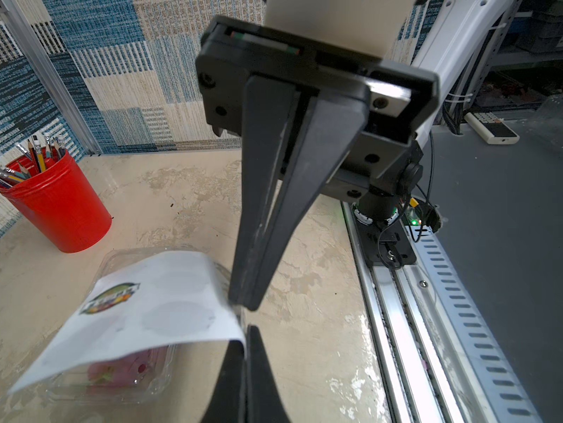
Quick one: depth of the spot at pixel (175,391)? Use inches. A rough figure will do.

The depth is 10 inches.

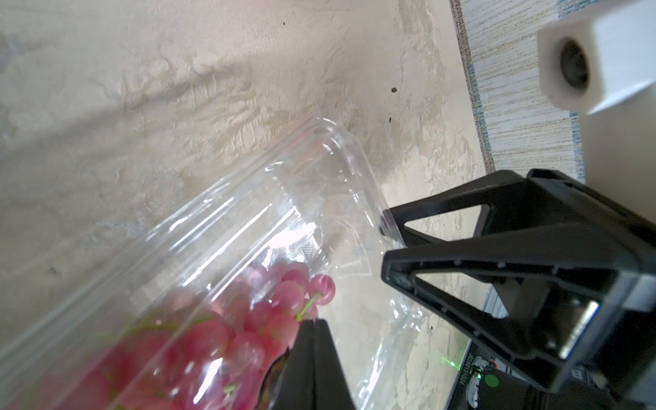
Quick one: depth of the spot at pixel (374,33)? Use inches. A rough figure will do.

The depth is 9 inches.

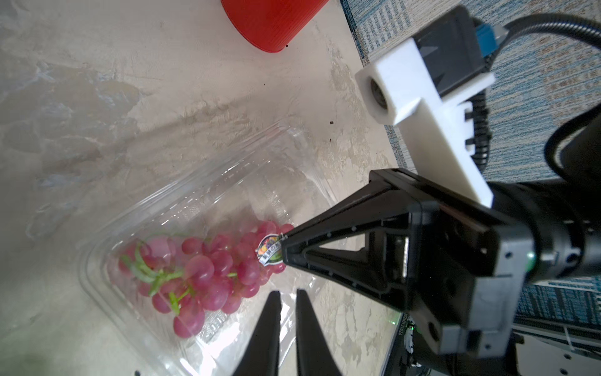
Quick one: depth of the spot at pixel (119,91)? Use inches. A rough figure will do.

The depth is 7 inches.

